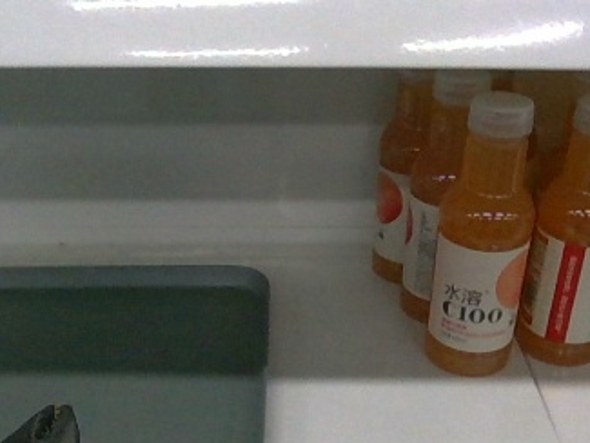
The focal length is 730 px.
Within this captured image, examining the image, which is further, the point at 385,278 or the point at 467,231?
the point at 385,278

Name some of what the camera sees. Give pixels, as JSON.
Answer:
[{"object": "silver tray", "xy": [13, 374]}]

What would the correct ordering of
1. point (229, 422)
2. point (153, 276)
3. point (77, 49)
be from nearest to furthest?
1. point (77, 49)
2. point (229, 422)
3. point (153, 276)

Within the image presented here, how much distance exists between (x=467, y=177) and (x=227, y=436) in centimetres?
22.6

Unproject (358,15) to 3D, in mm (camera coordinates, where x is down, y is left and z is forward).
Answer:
(-71, -22, 255)

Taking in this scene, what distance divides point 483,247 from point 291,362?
162 millimetres

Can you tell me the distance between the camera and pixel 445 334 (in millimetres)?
511

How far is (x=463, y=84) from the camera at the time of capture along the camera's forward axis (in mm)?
505

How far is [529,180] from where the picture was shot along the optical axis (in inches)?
19.58

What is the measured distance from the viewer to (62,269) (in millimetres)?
637

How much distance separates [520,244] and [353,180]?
0.680 ft

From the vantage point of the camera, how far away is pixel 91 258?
2.166 ft

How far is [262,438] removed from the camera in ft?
1.455

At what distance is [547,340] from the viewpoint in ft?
1.709

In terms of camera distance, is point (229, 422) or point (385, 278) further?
point (385, 278)

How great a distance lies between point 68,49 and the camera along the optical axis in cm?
25.7

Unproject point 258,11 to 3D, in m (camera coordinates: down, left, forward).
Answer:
(-0.072, 0.013, 0.255)

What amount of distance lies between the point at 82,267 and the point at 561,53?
48.0 centimetres
